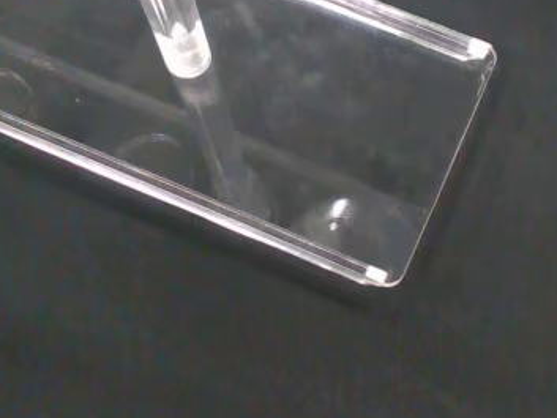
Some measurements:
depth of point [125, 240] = 32.8 centimeters
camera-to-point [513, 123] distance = 33.1 centimeters
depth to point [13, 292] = 32.6 centimeters
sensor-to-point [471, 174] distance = 32.6 centimeters
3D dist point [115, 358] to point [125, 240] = 3.9 centimeters
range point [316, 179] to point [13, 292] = 10.5 centimeters
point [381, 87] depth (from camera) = 33.8 centimeters
